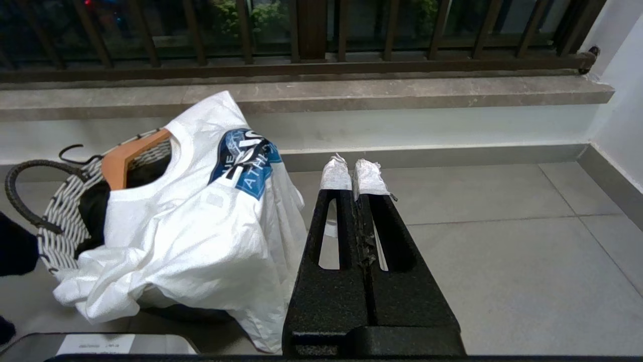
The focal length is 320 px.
For this photo, is the laundry basket located at (55, 215) or the point at (538, 190) closer to the camera?
Answer:
laundry basket located at (55, 215)
Please report the distance between the lens and the point at (549, 160). I need it in meters. Roughly is fine. Number only.
Answer:
1.02
How far off is the point at (141, 228) from the laundry basket located at (55, 215)? I need it in meters. Roughly is fine. Number only.
Answer:
0.17
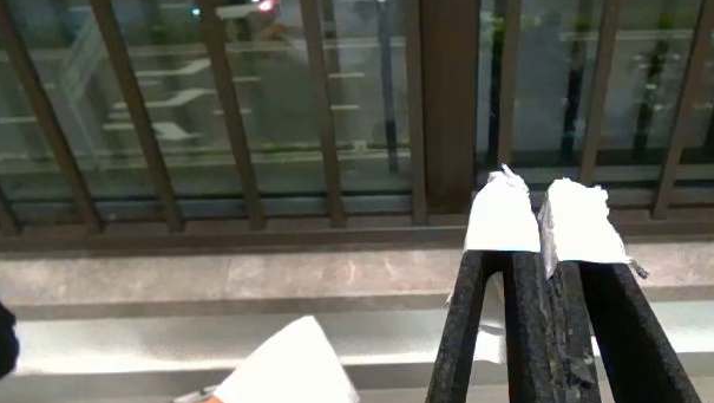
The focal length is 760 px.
For this photo, is the point at (498, 2) or the point at (300, 103) closer to the camera?
Answer:
point at (498, 2)
Please report the distance between the lens and the point at (56, 110). I need it in meters. Roughly is fine. Number only.
Answer:
1.13
How far off is the point at (213, 353) from the point at (63, 322)? I need it in meters. Roughly is fine. Number only.
Answer:
0.23
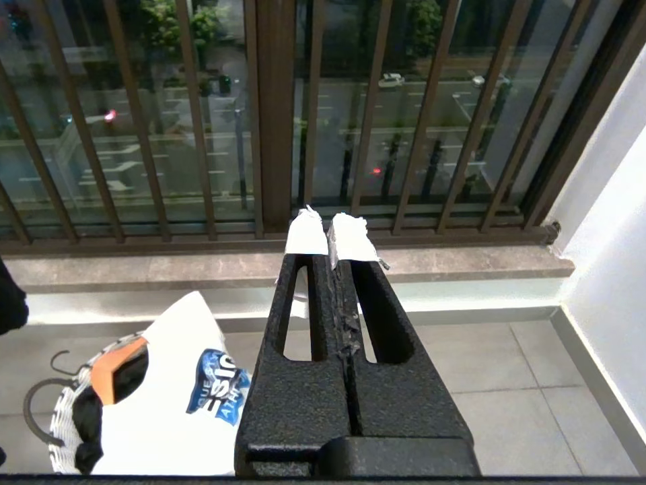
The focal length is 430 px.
For this photo, is the point at (552, 351) or the white printed shirt located at (180, 397) closer to the camera?
Answer:
white printed shirt located at (180, 397)
Please report the distance between the lens and the laundry basket located at (58, 417). I need it in meters. Roughly is fine. Number only.
Answer:
0.81
How far off is the white printed shirt located at (180, 397) from the laundry basket located at (58, 417)? I need it in meters. Roughly is fine. Number only.
Answer:
0.25
